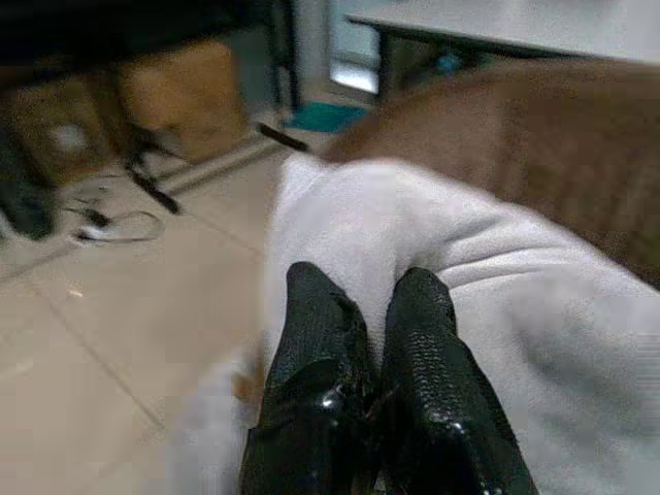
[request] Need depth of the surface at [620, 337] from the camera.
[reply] The camera is 7.1 centimetres from the surface at [620, 337].
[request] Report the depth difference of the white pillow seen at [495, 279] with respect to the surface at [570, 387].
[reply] Around 2.5 centimetres deeper.
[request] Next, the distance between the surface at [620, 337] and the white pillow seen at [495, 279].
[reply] 3.3 centimetres or so.
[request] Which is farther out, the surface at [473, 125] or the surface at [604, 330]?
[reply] The surface at [473, 125] is further.
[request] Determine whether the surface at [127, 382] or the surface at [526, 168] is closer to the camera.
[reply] It's the surface at [526, 168].
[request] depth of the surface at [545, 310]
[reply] Roughly 8.2 centimetres.
